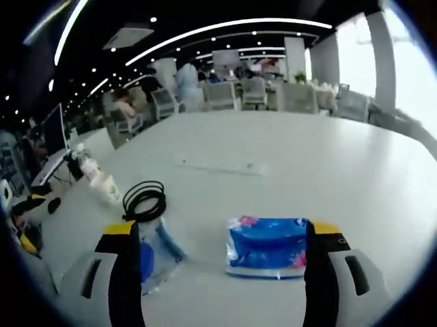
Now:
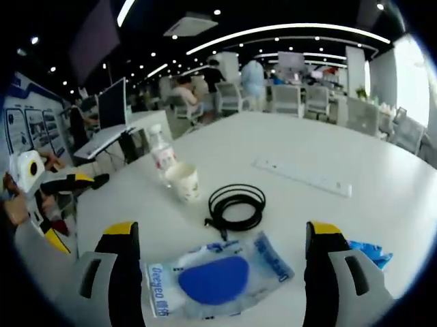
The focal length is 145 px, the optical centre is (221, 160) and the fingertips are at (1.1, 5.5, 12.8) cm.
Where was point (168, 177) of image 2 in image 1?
[93, 186]
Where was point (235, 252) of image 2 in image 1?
[142, 239]
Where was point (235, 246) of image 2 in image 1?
[141, 234]
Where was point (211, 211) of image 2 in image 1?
[126, 208]
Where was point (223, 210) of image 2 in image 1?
[135, 206]
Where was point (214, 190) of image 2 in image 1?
[128, 190]
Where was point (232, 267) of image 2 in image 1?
[141, 253]
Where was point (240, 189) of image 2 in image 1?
[148, 186]
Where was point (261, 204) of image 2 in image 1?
[162, 195]
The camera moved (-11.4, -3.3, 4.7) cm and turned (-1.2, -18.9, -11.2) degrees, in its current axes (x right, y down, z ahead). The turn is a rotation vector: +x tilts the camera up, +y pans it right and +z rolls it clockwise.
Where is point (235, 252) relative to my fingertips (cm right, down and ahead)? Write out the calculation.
Match in image 1: (142, 239)
Lens distortion: too large to triangulate
Depth ≈ 19.9 cm
Right of the camera ≈ 2.2 cm
Down from the camera ≈ 14.7 cm
Offset = (right, down, depth) − fingertips = (2.2, 14.7, 19.9) − (1.1, 5.5, 12.8) = (1.1, 9.2, 7.1) cm
Between the fingers? no
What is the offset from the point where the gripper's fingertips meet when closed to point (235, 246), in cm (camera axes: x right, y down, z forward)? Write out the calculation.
Match in image 1: (141, 234)
Lens distortion: too large to triangulate
Depth ≈ 20.8 cm
Right of the camera ≈ 2.3 cm
Down from the camera ≈ 14.0 cm
Offset = (right, down, depth) − fingertips = (2.3, 14.0, 20.8) − (1.1, 5.5, 12.8) = (1.2, 8.5, 8.0) cm
Between the fingers? no
